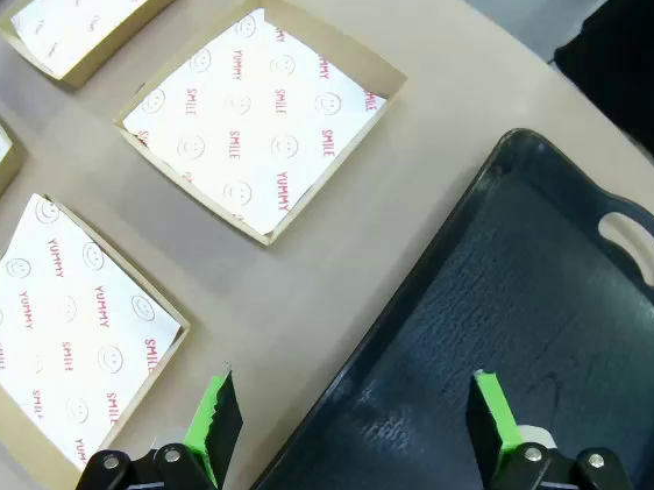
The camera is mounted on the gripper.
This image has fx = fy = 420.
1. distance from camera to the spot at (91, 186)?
25.6cm.
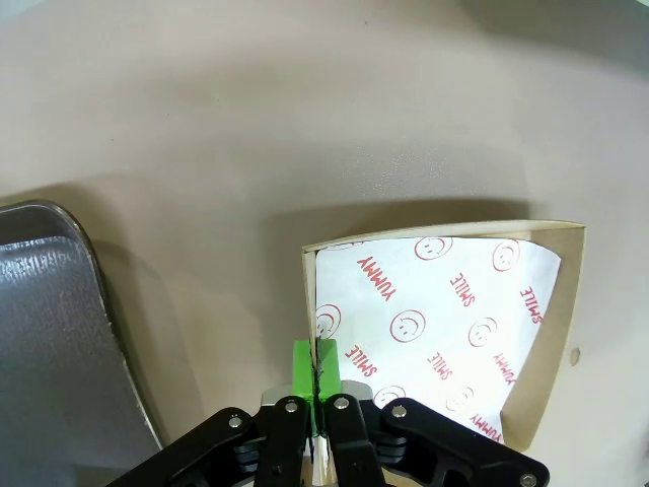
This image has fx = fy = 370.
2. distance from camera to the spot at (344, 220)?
16.1cm.
